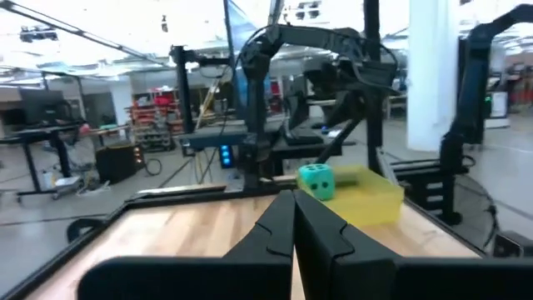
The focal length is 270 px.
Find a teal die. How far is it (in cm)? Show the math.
Position in the image: (315, 174)
Edges: (300, 182), (334, 182)
Apparent span = 334 - 300 = 34 px
True span: about 8.8 cm
Distance from the camera = focal length * true span / apparent span = 270 * 8.8 / 34 = 69.9 cm
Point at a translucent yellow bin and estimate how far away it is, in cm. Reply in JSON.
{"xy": [367, 200], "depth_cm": 53.6}
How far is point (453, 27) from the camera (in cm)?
359.1
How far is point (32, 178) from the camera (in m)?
4.08
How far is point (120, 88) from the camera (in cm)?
487.9
